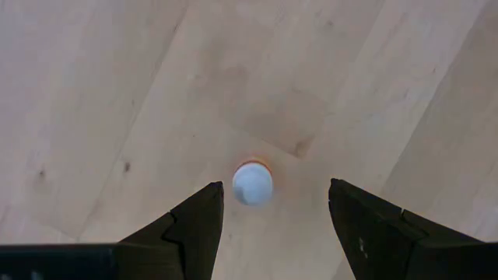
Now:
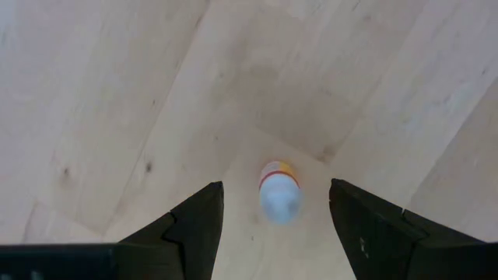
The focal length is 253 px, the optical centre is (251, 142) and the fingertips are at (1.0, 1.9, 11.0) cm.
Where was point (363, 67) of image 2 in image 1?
[328, 68]
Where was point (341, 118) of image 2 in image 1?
[312, 115]
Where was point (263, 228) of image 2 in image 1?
[241, 226]
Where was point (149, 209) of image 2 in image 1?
[126, 209]
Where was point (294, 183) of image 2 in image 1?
[270, 178]
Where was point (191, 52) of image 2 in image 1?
[169, 56]
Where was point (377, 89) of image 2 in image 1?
[341, 87]
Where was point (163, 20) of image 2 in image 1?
[143, 25]
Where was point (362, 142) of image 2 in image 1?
[332, 137]
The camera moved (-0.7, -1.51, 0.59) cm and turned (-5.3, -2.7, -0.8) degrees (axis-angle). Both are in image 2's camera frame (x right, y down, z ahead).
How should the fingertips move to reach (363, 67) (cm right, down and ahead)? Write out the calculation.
In image 1: (328, 68)
Lens distortion: small
Corrected for the turn = (328, 68) rotated by (5.3, 2.7, 0.8) degrees = (345, 42)
Parallax in y = 42 − 67 = -25 px
Pixels from centre = 42 − 142 = -100 px
Depth = (focal length × move down − pixels from centre × move ahead) / parallax = (253 × (-1.51) − (-100) × 0.59) / (-25) = (-382.03 − (-59)) / (-25) = -323.03 / (-25) = 12.9 cm
Right of the camera = (x − centre x) × depth / focal length = (363 − 251) × 12.9 / 253 = 5.7 cm
Down from the camera = (y − centre y) × depth / focal length = (67 − 142) × 12.9 / 253 = -3.8 cm
From the fingertips = (right, down, depth) − fingertips = (5.7, -3.8, 12.9) − (1.0, 1.9, 11.0) = (4.7, -5.7, 1.9) cm
Would closing now pinch that exact spot? no
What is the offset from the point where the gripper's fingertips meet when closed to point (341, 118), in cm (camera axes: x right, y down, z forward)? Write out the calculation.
In image 1: (312, 115)
Lens distortion: small
Corrected for the turn = (312, 115) rotated by (5.3, 2.7, 0.8) degrees = (326, 91)
Parallax in y = 91 − 118 = -27 px
Pixels from centre = 91 − 142 = -51 px
Depth = (focal length × move down − pixels from centre × move ahead) / parallax = (253 × (-1.51) − (-51) × 0.59) / (-27) = (-382.03 − (-30.09)) / (-27) = -351.94 / (-27) = 13.0 cm
Right of the camera = (x − centre x) × depth / focal length = (341 − 251) × 13.0 / 253 = 4.6 cm
Down from the camera = (y − centre y) × depth / focal length = (118 − 142) × 13.0 / 253 = -1.2 cm
From the fingertips = (right, down, depth) − fingertips = (4.6, -1.2, 13.0) − (1.0, 1.9, 11.0) = (3.6, -3.1, 2.0) cm
Would closing now pinch that exact spot? no
